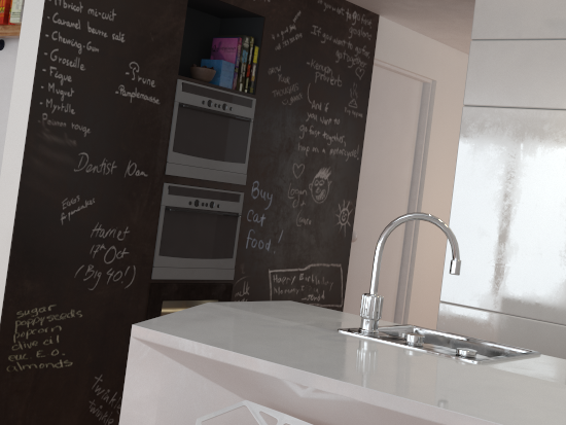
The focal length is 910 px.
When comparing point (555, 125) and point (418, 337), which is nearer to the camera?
point (418, 337)

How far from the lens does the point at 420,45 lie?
6098mm

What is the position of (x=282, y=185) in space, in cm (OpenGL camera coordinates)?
(0, 15, -509)

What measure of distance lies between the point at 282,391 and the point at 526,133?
6.94ft

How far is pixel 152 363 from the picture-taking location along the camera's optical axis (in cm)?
266

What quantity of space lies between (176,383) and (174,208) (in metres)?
1.90

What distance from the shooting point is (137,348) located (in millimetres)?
2693

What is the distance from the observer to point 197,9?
191 inches

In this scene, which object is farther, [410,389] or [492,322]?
[492,322]

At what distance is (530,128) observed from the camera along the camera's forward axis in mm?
4000

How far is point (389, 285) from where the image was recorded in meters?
6.28

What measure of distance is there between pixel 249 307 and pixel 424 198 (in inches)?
133

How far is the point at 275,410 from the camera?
2449 mm

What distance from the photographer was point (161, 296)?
14.5 feet

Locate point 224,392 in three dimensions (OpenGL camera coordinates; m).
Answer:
(-0.16, -0.49, -2.54)

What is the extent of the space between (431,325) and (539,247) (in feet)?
9.05

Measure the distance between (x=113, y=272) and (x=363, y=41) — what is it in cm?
228

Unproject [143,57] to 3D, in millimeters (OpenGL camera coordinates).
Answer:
(-643, 717, -4192)

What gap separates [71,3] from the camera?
385cm

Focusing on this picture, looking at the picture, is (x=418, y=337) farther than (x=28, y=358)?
No

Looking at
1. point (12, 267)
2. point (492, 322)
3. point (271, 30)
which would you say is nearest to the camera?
point (12, 267)

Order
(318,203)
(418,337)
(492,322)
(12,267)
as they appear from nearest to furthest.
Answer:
(418,337) → (12,267) → (492,322) → (318,203)

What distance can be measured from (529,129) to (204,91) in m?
1.58
